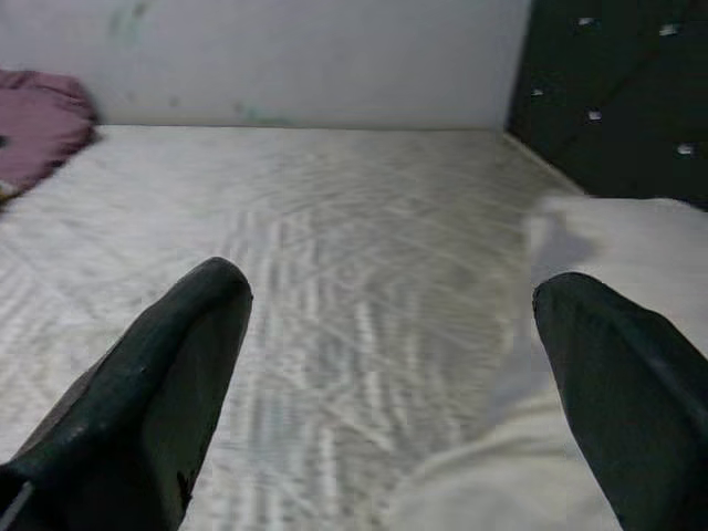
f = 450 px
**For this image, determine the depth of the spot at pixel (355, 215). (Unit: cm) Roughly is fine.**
90

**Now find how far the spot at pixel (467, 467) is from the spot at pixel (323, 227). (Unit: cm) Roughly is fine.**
56

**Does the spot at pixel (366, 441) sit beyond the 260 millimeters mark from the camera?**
Yes

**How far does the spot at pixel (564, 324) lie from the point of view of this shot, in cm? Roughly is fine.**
9

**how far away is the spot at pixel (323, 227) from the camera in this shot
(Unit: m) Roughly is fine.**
0.85

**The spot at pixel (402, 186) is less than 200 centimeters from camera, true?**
Yes

